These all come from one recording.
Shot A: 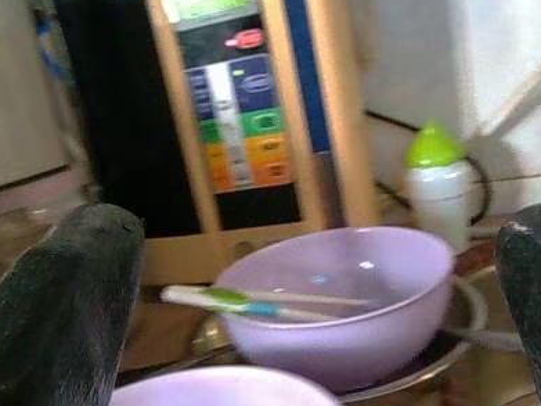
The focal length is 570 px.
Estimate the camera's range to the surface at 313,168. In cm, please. About 41.8 centimetres
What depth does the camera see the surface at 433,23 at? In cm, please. About 52.2 centimetres
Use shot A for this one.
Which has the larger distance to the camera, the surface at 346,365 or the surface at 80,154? The surface at 80,154
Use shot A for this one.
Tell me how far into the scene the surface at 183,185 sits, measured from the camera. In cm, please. About 45.0 centimetres
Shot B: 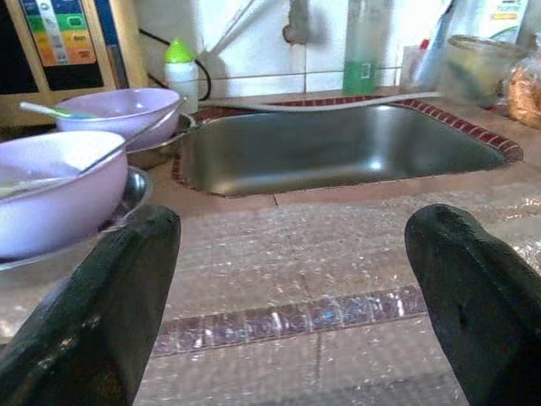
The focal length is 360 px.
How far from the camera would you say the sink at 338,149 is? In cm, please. About 67.1 centimetres
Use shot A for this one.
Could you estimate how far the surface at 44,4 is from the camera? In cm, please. About 42.9 centimetres
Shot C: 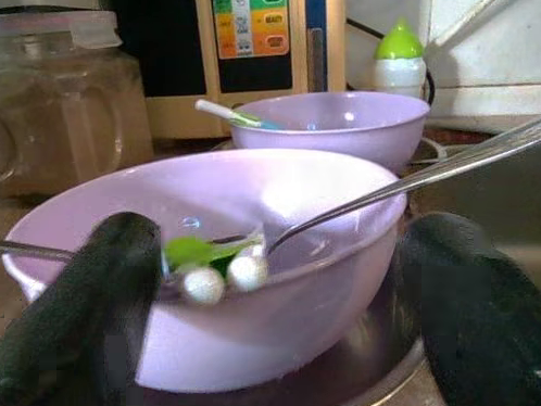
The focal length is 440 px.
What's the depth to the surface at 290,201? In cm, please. About 22.3 centimetres
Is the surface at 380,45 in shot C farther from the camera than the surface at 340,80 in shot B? Nope
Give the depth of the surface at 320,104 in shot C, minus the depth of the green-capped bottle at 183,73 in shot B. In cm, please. -16.7 centimetres
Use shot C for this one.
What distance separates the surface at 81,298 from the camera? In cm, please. About 6.6 centimetres
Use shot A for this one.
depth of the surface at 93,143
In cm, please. About 46.8 centimetres
